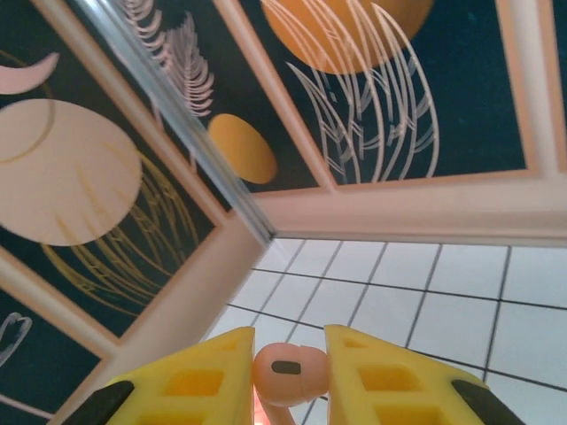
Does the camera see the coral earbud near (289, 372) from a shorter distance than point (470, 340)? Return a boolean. True
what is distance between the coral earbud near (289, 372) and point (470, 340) 44.9cm
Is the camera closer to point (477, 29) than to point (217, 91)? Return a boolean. True
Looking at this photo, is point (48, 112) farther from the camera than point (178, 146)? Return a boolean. False
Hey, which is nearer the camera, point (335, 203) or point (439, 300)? Point (439, 300)
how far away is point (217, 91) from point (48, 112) 29.1cm
